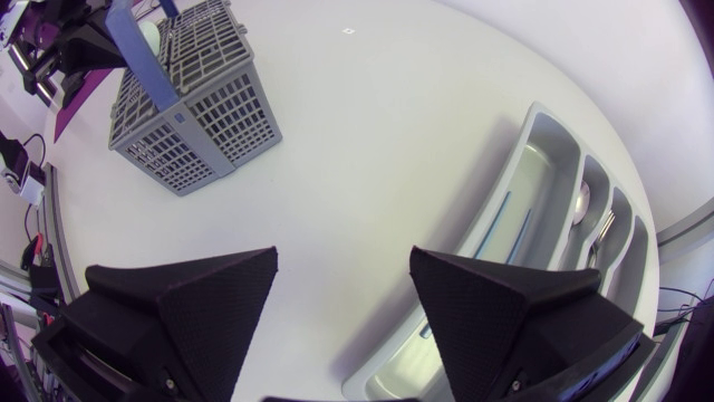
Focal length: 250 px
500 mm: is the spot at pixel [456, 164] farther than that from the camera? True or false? False
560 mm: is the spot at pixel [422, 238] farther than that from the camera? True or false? False
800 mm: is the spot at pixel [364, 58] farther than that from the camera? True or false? False
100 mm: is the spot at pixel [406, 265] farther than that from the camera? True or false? True
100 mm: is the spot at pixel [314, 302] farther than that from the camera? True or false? True
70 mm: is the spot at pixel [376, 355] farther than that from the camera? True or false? True
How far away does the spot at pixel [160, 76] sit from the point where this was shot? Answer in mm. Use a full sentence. From where the picture was taken, the spot at pixel [160, 76] is about 130 mm away.
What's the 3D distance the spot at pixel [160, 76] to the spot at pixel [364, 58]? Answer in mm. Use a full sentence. Between the spot at pixel [160, 76] and the spot at pixel [364, 58], the distance is 282 mm.
